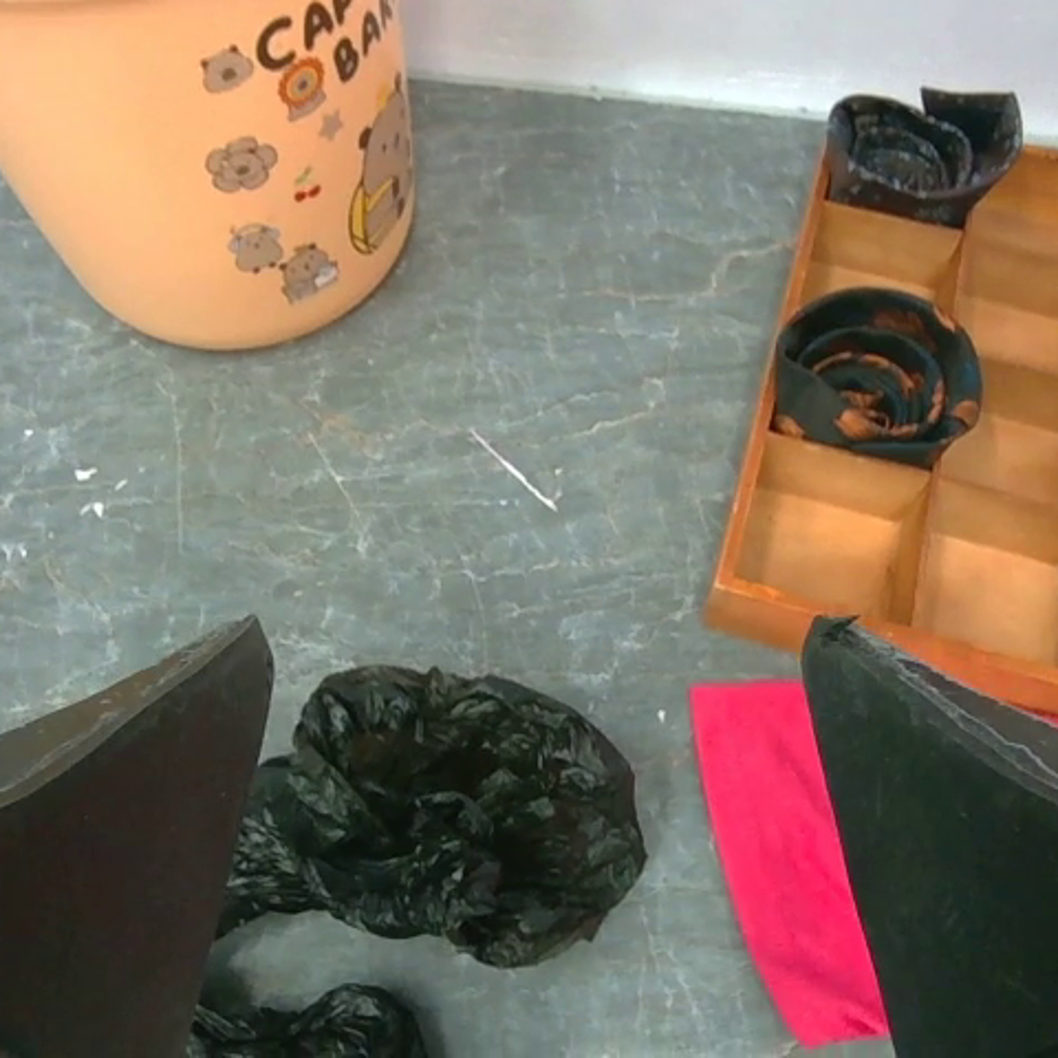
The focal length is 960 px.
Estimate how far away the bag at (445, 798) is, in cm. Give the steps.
Physical size ≈ 9.5 cm
Opposite edges: (429, 936), (461, 676)
Apparent size = sqrt((461 - 429)^2 + (936 - 676)^2) = 262 px
Distance from the camera = focal length * physical size / apparent size = 960 * 9.5 / 262 = 34.8 cm
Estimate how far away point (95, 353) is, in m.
0.550
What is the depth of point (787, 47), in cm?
63.7
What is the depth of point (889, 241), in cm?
54.5
